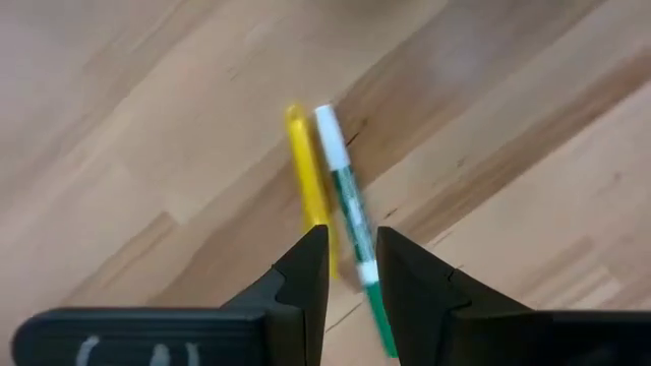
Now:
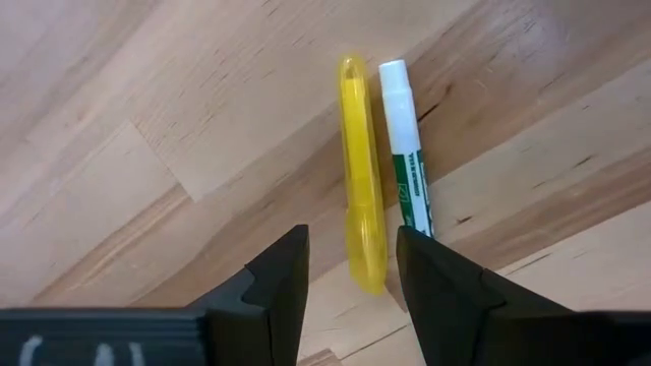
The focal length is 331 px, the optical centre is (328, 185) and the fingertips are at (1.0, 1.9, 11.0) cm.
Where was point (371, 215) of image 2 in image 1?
[323, 220]
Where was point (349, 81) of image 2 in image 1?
[294, 123]
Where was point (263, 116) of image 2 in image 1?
[231, 152]
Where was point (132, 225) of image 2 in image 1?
[123, 252]
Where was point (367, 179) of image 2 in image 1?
[316, 194]
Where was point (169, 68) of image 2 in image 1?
[155, 121]
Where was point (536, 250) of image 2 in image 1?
[443, 230]
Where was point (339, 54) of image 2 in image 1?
[285, 103]
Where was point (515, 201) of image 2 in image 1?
[422, 196]
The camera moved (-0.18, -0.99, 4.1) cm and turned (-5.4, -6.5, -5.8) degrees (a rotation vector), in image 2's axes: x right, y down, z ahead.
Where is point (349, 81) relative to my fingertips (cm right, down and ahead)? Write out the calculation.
In image 1: (294, 123)
Lens distortion: small
Corrected for the turn = (294, 123) rotated by (5.4, 6.5, 5.8) degrees = (339, 89)
Parallax in x = 339 − 349 = -10 px
Pixels from centre = 339 − 328 = 11 px
Depth = (focal length × move right − pixels from centre × move ahead) / parallax = (331 × (-0.18) − 11 × 4.1) / (-10) = (-59.58 − 45.1) / (-10) = -104.68 / (-10) = 10.5 cm
Right of the camera = (x − centre x) × depth / focal length = (349 − 328) × 10.5 / 331 = 0.7 cm
Down from the camera = (y − centre y) × depth / focal length = (81 − 185) × 10.5 / 331 = -3.3 cm
Offset = (right, down, depth) − fingertips = (0.7, -3.3, 10.5) − (1.0, 1.9, 11.0) = (-0.3, -5.2, -0.5) cm
Between the fingers? no
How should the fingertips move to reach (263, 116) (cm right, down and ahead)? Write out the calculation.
In image 1: (231, 152)
Lens distortion: small
Corrected for the turn = (231, 152) rotated by (5.4, 6.5, 5.8) degrees = (275, 114)
Parallax in x = 275 − 263 = 12 px
Pixels from centre = 275 − 328 = -53 px
Depth = (focal length × move right − pixels from centre × move ahead) / parallax = (331 × (-0.18) − (-53) × 4.1) / 12 = (-59.58 − (-217.3)) / 12 = 157.72 / 12 = 13.1 cm
Right of the camera = (x − centre x) × depth / focal length = (263 − 328) × 13.1 / 331 = -2.6 cm
Down from the camera = (y − centre y) × depth / focal length = (116 − 185) × 13.1 / 331 = -2.7 cm
Offset = (right, down, depth) − fingertips = (-2.6, -2.7, 13.1) − (1.0, 1.9, 11.0) = (-3.6, -4.6, 2.1) cm
Between the fingers? no
